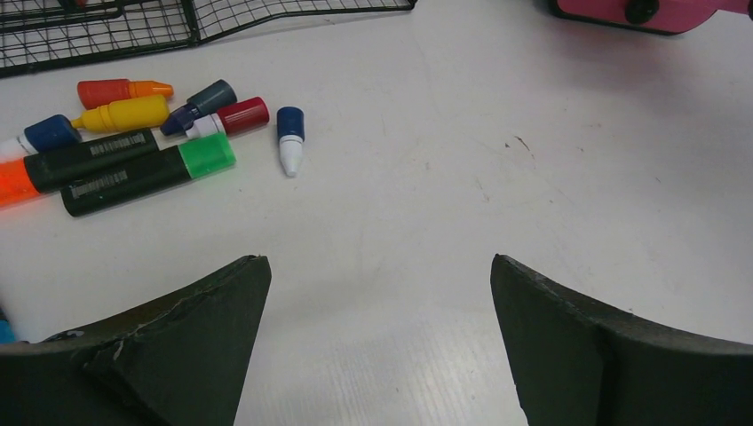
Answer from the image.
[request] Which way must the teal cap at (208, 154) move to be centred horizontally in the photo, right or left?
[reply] right
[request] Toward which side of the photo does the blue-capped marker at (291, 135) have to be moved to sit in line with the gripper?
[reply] right
